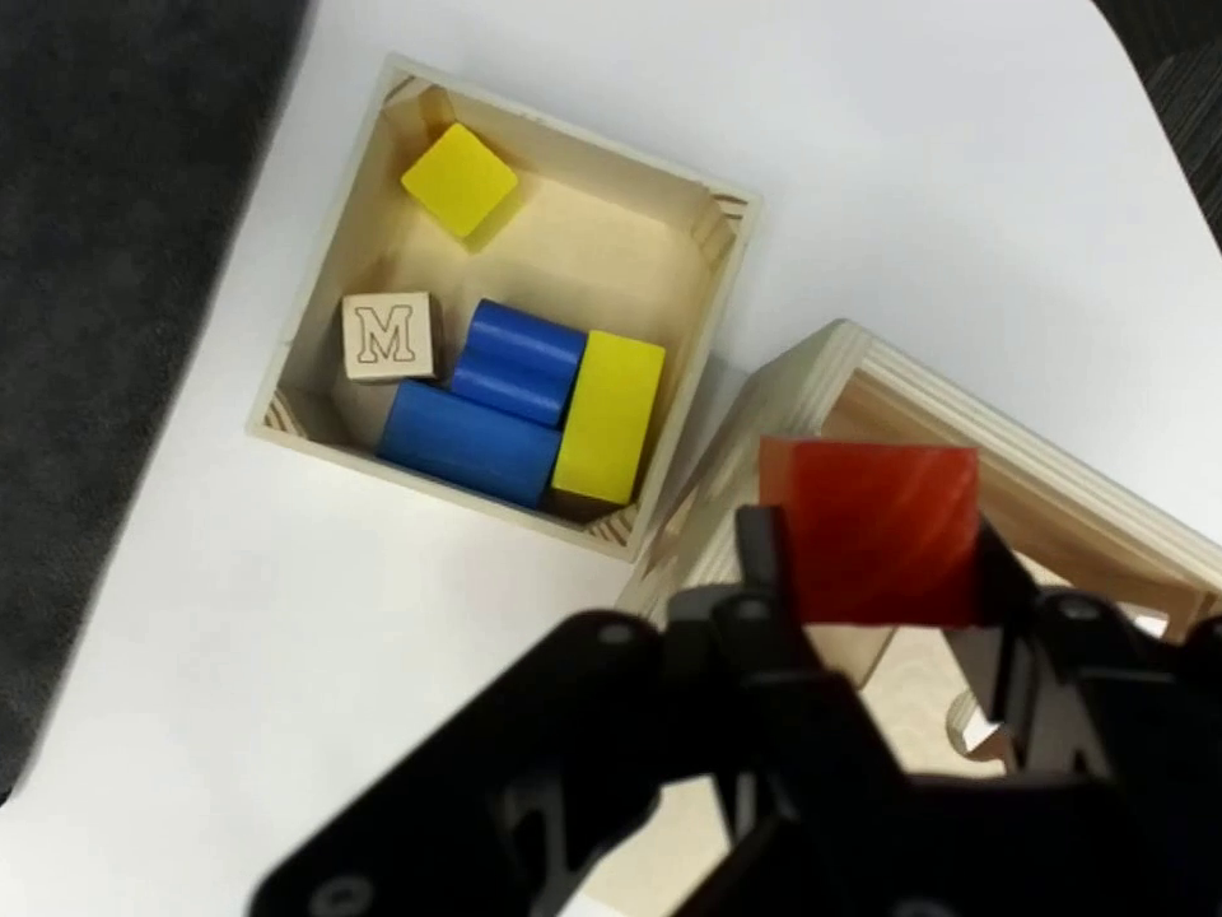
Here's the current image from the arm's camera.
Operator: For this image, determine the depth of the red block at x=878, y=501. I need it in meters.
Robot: Close to 0.151 meters.
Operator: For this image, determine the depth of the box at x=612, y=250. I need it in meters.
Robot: Close to 0.370 meters.
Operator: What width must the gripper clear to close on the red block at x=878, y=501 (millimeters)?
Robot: Just about 31 millimeters.
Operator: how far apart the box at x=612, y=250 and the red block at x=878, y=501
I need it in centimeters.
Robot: 24.5 centimeters
